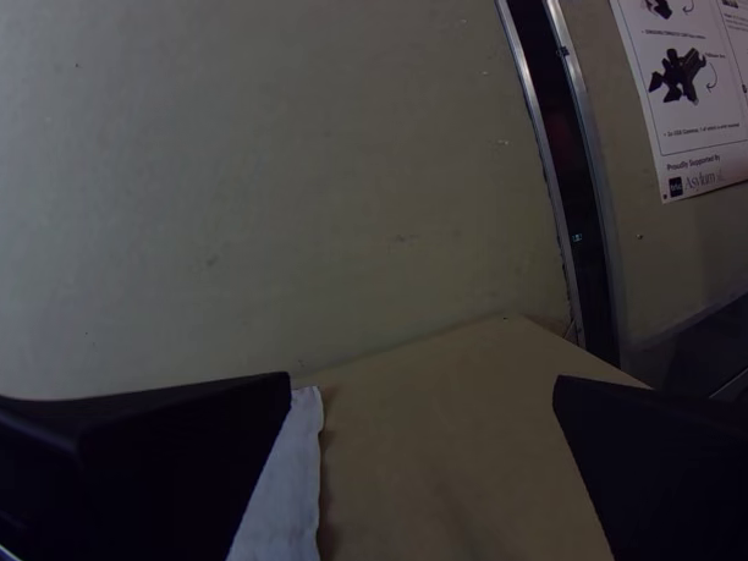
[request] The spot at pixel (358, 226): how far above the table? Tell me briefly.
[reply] Its height is 16.9 centimetres.
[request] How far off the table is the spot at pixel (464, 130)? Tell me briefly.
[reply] Its height is 26.3 centimetres.
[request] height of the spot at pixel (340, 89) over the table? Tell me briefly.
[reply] It's 35.9 centimetres up.
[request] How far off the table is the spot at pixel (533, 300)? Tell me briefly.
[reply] It's 0.0 centimetres up.
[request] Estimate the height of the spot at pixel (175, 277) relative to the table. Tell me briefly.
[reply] Its height is 17.8 centimetres.
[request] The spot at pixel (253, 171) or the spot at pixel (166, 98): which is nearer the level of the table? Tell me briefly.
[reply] It's the spot at pixel (253, 171).
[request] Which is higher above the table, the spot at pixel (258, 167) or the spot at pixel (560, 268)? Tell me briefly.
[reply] The spot at pixel (258, 167) is higher.
